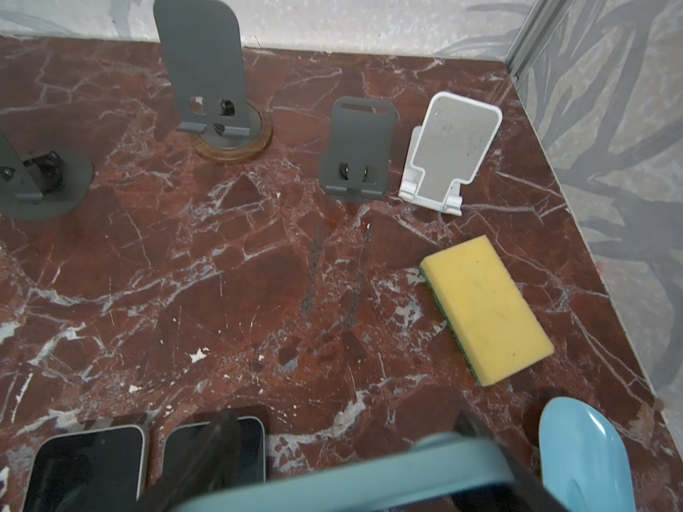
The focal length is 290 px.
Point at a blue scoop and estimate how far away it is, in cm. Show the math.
Position in the image: (581, 452)
Edge pixels: (541, 459), (627, 452)
Span in the image = √((627 - 541)² + (459 - 452)²) = 86 px
Physical span ≈ 6.8 cm
Depth = focal length × physical span / span in the image = 290 × 6.8 / 86 = 22.9 cm
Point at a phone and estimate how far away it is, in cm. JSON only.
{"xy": [364, 481], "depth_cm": 5.5}
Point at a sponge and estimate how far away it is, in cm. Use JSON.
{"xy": [486, 305], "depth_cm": 26.0}
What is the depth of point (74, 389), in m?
0.224
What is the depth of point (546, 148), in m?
0.443
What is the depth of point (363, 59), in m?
0.421
